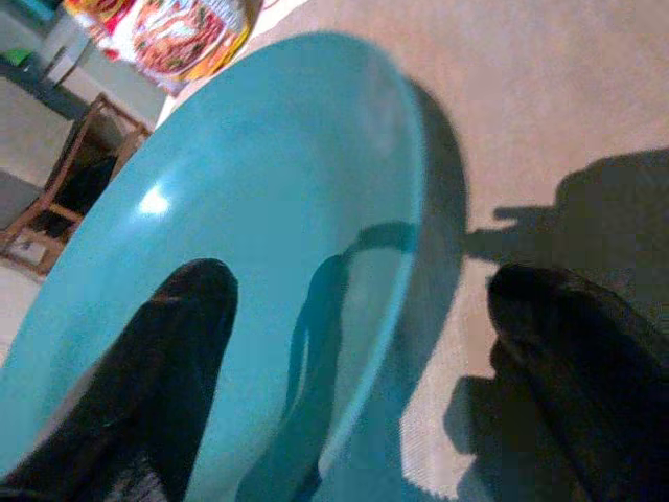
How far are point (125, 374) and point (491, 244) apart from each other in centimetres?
8.8

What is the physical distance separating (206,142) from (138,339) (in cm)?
15.8

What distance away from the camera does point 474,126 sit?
0.130 metres

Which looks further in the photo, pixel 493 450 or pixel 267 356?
pixel 267 356

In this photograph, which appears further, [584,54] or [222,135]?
[222,135]

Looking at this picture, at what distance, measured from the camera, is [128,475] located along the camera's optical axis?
58 mm

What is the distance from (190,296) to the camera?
3.11 inches

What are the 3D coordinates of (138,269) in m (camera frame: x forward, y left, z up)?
(0.217, 0.100, -0.012)

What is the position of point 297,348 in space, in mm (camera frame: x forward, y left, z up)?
(123, 11, -30)

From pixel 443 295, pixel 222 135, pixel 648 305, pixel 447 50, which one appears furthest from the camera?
pixel 222 135

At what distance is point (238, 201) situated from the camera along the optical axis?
0.604ft

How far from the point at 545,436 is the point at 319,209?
91 millimetres

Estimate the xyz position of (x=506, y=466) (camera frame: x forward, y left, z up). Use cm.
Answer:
(8.5, -3.5, -4.5)

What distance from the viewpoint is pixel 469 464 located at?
0.089 metres

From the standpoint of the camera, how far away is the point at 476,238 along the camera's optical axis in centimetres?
11.3

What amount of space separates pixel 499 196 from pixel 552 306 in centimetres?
4.4

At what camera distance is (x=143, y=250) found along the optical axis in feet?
0.725

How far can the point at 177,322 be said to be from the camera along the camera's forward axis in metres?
0.072

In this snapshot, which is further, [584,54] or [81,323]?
[81,323]

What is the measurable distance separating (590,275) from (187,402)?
8.7cm

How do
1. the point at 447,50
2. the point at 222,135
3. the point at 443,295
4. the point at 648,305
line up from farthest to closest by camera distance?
the point at 222,135 > the point at 447,50 > the point at 443,295 > the point at 648,305

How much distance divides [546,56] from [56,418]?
145 mm

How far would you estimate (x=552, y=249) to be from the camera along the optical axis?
0.331ft
